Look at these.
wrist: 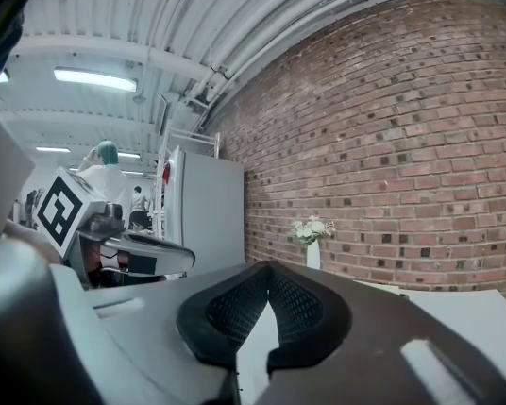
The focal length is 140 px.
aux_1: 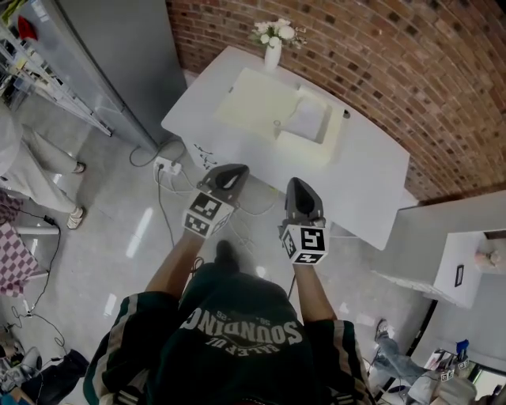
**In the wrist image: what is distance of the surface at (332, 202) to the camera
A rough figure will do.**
It's roughly 672 mm from the lens.

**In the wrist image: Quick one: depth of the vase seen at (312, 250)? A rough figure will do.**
Somewhere near 699 mm.

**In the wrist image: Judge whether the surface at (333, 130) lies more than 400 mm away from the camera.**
Yes.

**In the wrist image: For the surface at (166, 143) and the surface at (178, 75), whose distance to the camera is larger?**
The surface at (178, 75) is more distant.

